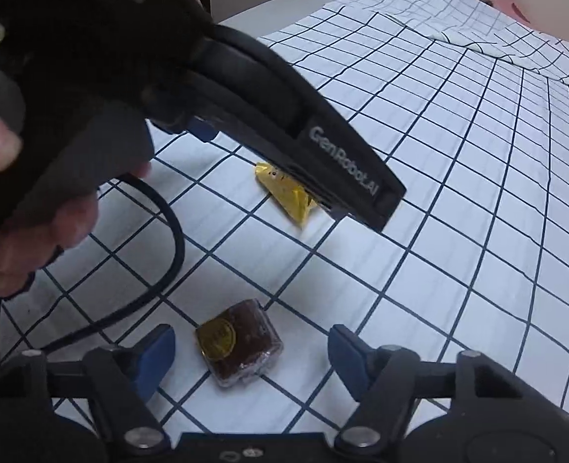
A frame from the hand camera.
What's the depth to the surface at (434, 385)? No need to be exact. roughly 0.08 m
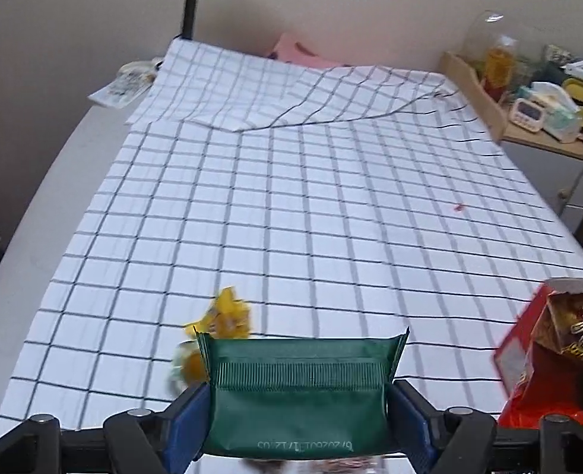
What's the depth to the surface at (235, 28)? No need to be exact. roughly 0.97 m
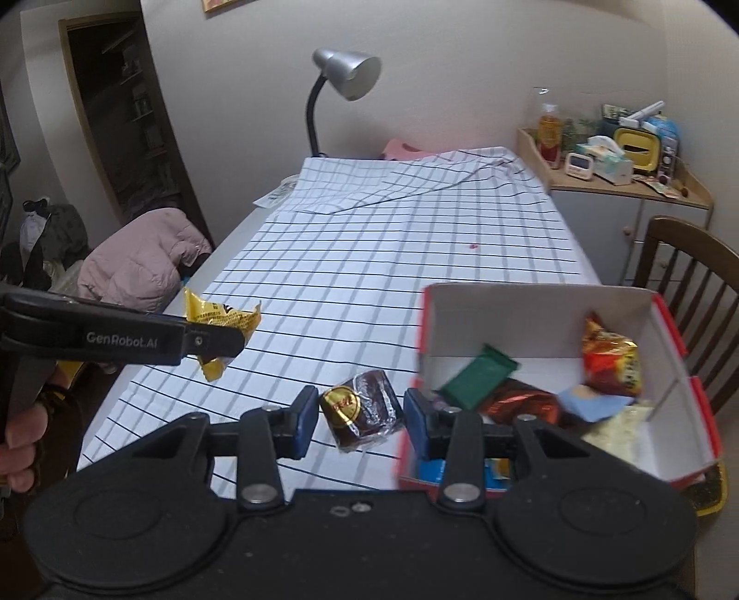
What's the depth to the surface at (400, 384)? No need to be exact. roughly 0.40 m
